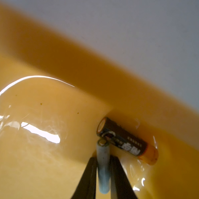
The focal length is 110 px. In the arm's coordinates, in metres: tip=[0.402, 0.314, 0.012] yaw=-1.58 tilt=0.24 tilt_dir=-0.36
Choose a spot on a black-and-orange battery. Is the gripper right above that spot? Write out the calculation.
Black-and-orange battery: at (127, 141)
Spot straight below the gripper: (102, 162)
Offset right in the picture ~ 0.017 m
Offset up in the picture ~ 0.027 m
Picture right, in the arm's axes = (cos(yaw), sin(yaw)) = (cos(-1.58), sin(-1.58)) = (-0.009, -1.000)
Picture up, in the arm's axes = (-sin(yaw), cos(yaw)) = (1.000, -0.009)
Move = offset right * picture right + offset up * picture up = 0.017 * (-0.009, -1.000) + 0.027 * (1.000, -0.009) = (0.027, -0.017) m
New position = tip + move = (0.402, 0.314) + (0.027, -0.017) = (0.429, 0.297) m
Length of the move = sqrt(0.027**2 + (-0.017)**2) = 0.032 m
Lined up (within 0.02 m)? 0.032 >= 0.02, so no
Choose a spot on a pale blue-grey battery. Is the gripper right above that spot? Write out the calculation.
Pale blue-grey battery: at (103, 165)
Spot straight below the gripper: (102, 162)
Offset right in the picture ~ 0.001 m
Offset up in the picture ~ 0.006 m (measured in the arm's xy plane; from this camera angle, the point appears below the landing spot)
Picture right, in the arm's axes = (cos(yaw), sin(yaw)) = (cos(-1.58), sin(-1.58)) = (-0.009, -1.000)
Picture up, in the arm's axes = (-sin(yaw), cos(yaw)) = (1.000, -0.009)
Move = offset right * picture right + offset up * picture up = 0.001 * (-0.009, -1.000) + 0.006 * (1.000, -0.009) = (0.006, -0.001) m
New position = tip + move = (0.402, 0.314) + (0.006, -0.001) = (0.408, 0.313) m
Length of the move = sqrt(0.006**2 + (-0.001)**2) = 0.006 m
Lined up (within 0.02 m)? 0.006 < 0.02, so yes
